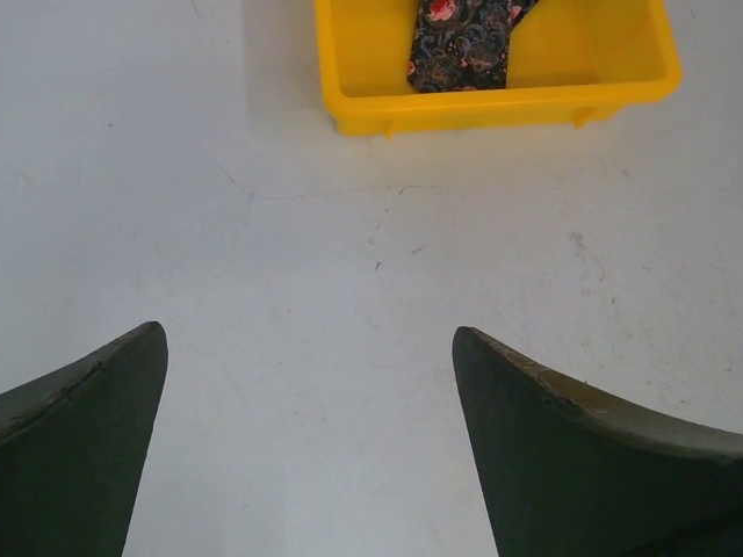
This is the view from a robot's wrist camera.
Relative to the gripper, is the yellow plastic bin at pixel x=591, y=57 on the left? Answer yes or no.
No.
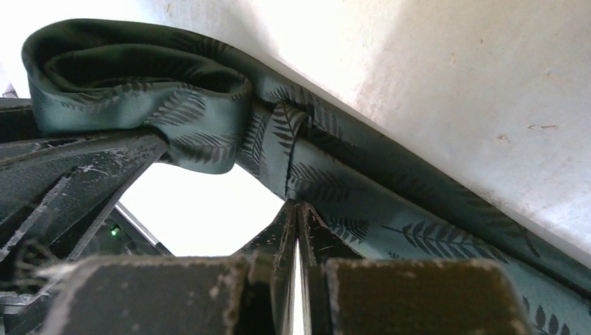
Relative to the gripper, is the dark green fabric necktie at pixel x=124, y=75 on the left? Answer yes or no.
Yes.
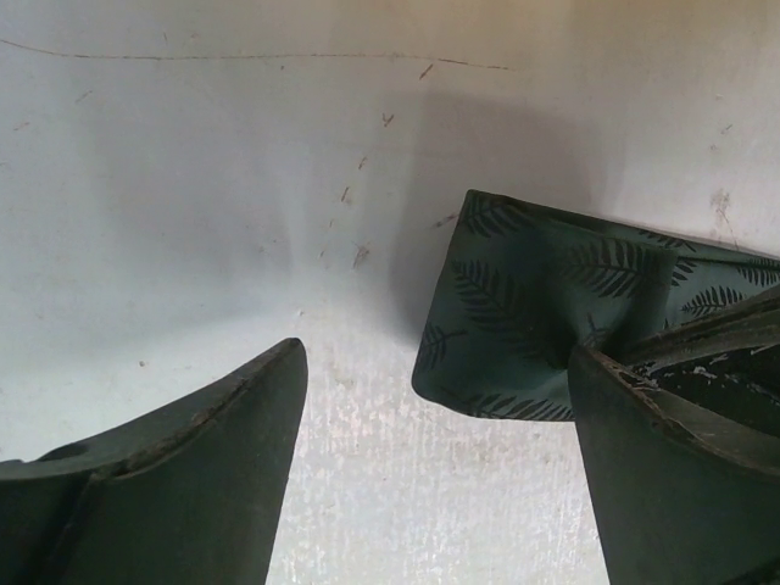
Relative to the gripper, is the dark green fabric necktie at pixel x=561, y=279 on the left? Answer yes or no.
No.
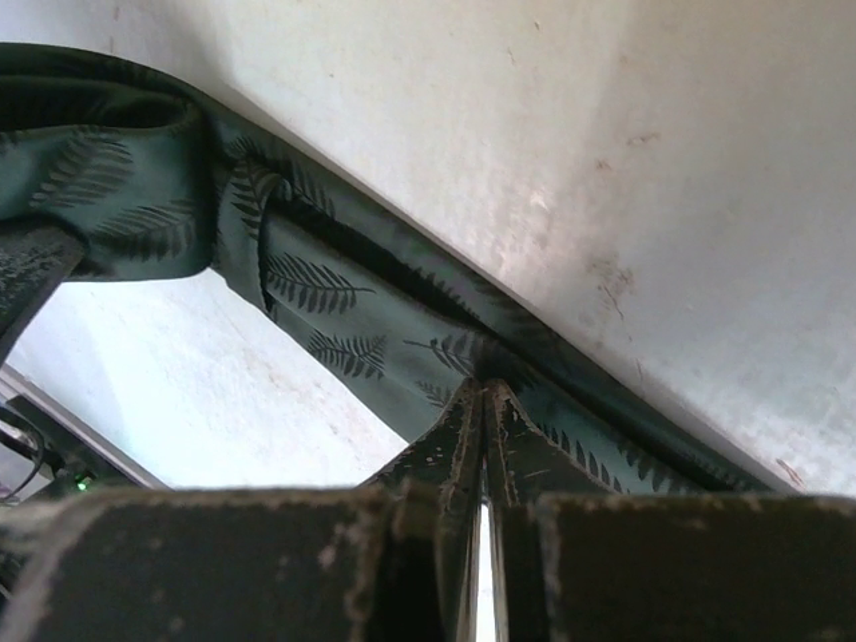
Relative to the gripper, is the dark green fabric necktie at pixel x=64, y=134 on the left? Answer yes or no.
Yes.
